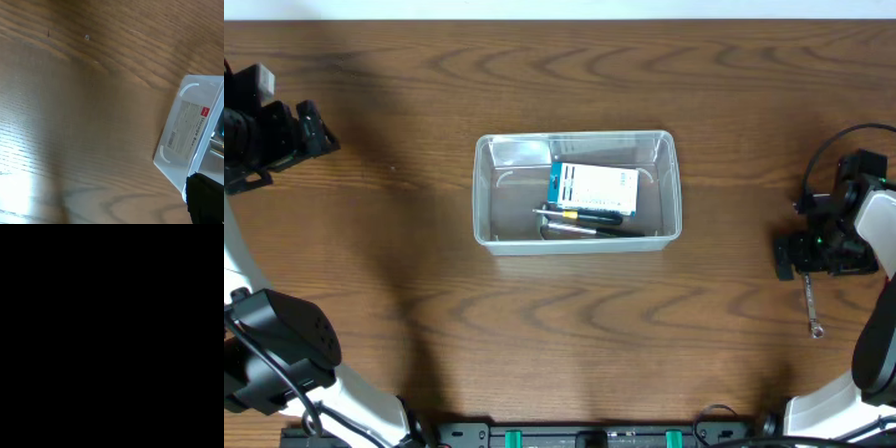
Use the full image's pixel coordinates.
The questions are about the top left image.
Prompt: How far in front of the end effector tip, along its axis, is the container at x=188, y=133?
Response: Around 19.1 cm to go.

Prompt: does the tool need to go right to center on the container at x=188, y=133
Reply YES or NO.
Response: YES.

